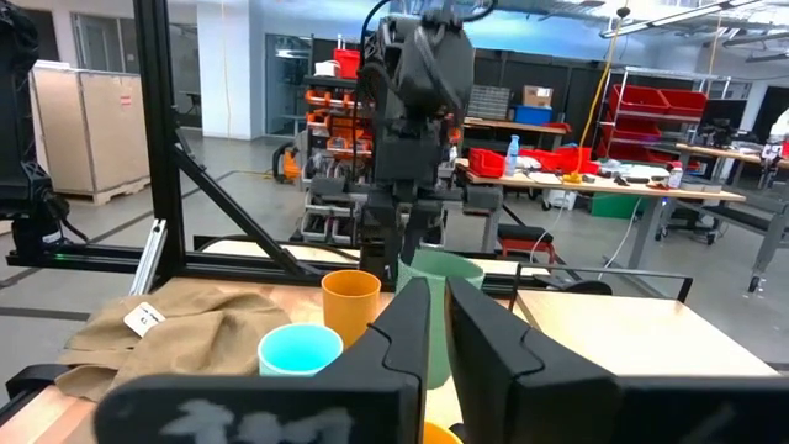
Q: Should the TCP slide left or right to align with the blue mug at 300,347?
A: Left.
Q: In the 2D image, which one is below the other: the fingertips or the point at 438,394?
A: The point at 438,394.
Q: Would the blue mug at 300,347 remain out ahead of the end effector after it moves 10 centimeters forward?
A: Yep.
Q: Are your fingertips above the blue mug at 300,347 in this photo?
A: Yep.
